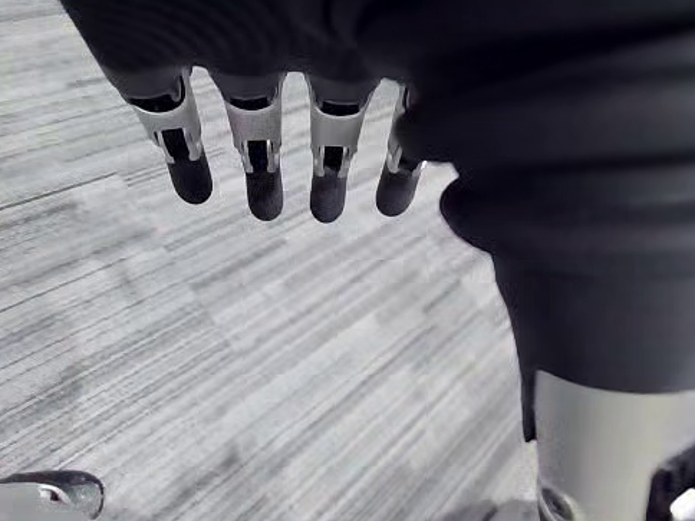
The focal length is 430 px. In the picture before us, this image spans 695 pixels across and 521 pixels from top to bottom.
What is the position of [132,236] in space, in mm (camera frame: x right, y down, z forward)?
(-295, -33, 597)

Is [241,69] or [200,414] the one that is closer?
[241,69]

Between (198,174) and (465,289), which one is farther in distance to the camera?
(465,289)

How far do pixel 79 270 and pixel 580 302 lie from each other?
2.003ft

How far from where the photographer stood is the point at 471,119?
0.192 ft

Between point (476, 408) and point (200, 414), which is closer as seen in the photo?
point (200, 414)

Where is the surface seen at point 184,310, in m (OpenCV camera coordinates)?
(-0.224, 0.070, 0.593)

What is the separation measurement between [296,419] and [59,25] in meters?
0.680

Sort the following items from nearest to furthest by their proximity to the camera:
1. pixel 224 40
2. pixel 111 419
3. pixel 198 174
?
pixel 224 40 < pixel 198 174 < pixel 111 419

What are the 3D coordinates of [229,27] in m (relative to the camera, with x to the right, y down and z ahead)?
(-0.019, -0.038, 0.072)

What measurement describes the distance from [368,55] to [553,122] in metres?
0.029

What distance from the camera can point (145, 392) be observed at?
535 millimetres

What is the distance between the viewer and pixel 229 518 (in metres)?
0.529

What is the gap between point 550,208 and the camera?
2.38 inches

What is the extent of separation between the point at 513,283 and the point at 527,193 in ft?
0.068

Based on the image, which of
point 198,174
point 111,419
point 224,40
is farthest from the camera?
point 111,419

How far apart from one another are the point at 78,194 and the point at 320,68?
611mm

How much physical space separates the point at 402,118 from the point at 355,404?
0.641m

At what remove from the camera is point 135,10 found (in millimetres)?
70

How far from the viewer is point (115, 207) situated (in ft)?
1.967

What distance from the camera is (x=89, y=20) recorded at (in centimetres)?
7.3

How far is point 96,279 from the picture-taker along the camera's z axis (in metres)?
0.555

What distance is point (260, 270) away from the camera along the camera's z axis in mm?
671
